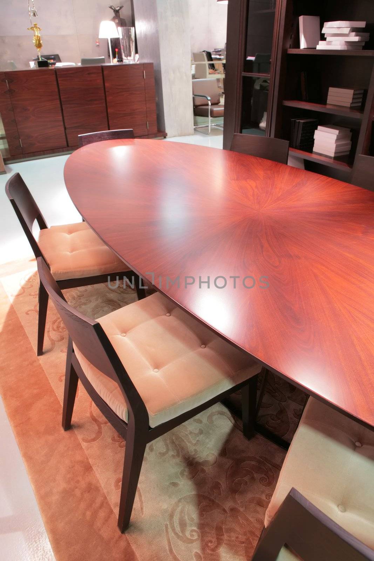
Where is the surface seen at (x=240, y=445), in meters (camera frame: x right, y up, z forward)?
(0.20, -0.62, 1.43)

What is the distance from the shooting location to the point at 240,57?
3340 millimetres

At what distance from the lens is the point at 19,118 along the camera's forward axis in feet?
16.0

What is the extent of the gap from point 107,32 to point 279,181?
6.15m

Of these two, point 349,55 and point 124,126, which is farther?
point 124,126

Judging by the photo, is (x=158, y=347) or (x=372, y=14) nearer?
(x=158, y=347)

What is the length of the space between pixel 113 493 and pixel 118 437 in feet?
0.73

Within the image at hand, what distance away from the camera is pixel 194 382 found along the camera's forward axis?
1.08m

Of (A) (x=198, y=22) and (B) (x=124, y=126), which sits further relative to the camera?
(A) (x=198, y=22)

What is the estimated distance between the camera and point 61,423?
154 centimetres

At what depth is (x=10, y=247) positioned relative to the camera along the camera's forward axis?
2969mm

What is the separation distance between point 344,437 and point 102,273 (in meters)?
1.19

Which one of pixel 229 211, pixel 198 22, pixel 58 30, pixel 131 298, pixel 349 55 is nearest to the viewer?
pixel 229 211

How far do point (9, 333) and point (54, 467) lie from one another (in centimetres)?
89

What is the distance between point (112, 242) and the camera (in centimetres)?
130

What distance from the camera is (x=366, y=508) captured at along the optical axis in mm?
793

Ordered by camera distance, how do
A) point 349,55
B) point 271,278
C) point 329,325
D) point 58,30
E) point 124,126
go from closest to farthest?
point 329,325 < point 271,278 < point 349,55 < point 124,126 < point 58,30

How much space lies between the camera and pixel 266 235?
1.32 meters

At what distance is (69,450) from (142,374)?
577 mm

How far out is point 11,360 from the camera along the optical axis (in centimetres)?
186

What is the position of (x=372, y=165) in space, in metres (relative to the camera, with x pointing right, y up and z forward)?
(0.87, 0.54, 1.80)

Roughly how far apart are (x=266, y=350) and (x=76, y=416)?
106 centimetres

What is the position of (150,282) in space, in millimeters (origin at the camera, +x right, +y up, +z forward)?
(-102, -4, 1081)
